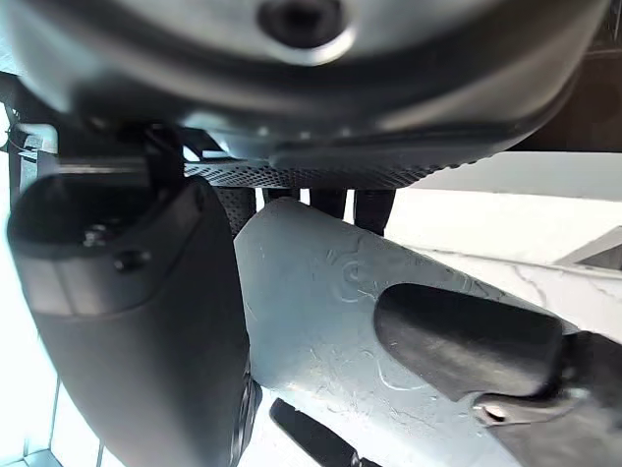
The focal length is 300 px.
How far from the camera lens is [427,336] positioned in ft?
0.209

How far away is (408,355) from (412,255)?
0.096 ft

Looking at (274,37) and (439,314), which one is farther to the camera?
(439,314)

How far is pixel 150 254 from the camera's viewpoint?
0.153 ft

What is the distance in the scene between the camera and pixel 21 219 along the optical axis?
0.141 feet

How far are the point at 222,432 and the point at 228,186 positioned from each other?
0.075m

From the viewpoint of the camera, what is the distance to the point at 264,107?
48mm

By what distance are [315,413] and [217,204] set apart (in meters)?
0.059

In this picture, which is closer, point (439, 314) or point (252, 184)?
point (439, 314)

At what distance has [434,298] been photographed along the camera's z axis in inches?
2.72

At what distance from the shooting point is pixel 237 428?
73 millimetres

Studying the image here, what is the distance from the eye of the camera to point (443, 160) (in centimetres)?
6.5

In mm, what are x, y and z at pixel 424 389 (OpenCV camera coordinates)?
(26, 35, 66)

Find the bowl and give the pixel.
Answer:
[325,314]

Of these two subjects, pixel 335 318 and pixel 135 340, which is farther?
pixel 335 318

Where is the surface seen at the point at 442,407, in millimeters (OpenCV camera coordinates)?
(29, 39, 65)

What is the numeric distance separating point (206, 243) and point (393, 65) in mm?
44

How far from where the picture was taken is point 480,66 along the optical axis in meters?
0.047
